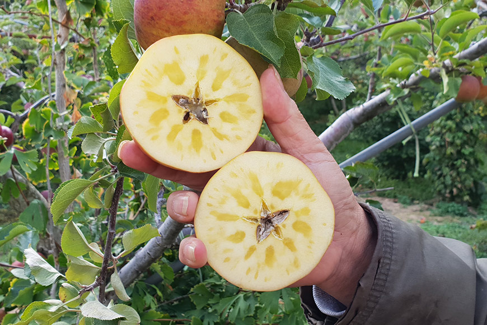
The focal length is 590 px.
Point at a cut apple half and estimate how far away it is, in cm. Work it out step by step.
Pixel: (192, 102)
Edges: (127, 78), (260, 128)
Apparent size = √((260 - 127)² + (128 - 78)²) = 142 px
True size ≈ 8.5 cm
Depth = focal length × true size / apparent size = 590 × 8.5 / 142 = 35.3 cm
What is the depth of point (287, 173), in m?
0.363
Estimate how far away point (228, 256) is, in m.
0.362
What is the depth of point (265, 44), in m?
0.329
